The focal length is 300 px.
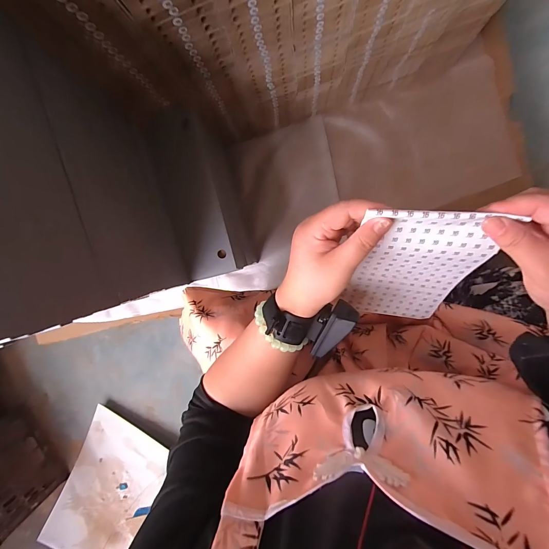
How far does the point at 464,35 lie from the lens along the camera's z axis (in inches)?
20.15

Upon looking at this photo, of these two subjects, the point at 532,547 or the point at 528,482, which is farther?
the point at 528,482

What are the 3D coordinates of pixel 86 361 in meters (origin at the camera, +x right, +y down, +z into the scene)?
(-0.566, 0.262, 0.903)

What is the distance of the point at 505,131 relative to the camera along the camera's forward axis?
61.3 cm

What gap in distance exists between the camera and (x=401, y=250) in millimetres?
285

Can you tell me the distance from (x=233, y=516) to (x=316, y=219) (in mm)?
233

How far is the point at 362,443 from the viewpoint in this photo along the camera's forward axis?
0.235 metres

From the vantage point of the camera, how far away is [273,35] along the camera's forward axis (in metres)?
0.385

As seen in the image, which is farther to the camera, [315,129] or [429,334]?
[315,129]

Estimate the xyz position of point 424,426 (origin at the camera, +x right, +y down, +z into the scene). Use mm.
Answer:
(116, 117, 231)

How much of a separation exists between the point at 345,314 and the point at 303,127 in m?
0.506

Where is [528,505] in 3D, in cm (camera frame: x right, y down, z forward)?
(15.4, 14.0, 18.2)

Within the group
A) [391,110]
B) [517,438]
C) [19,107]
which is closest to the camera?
[517,438]

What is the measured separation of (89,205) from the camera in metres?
0.300

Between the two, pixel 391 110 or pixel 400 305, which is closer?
pixel 400 305

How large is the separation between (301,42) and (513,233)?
1.219ft

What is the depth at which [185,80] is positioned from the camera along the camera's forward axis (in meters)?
0.408

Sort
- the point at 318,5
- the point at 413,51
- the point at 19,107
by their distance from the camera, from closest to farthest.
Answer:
the point at 19,107
the point at 318,5
the point at 413,51

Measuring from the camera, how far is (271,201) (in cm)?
68.0

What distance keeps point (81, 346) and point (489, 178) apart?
3.691ft

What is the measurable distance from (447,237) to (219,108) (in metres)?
0.426

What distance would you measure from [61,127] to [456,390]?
1.445 feet

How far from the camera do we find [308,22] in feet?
1.264
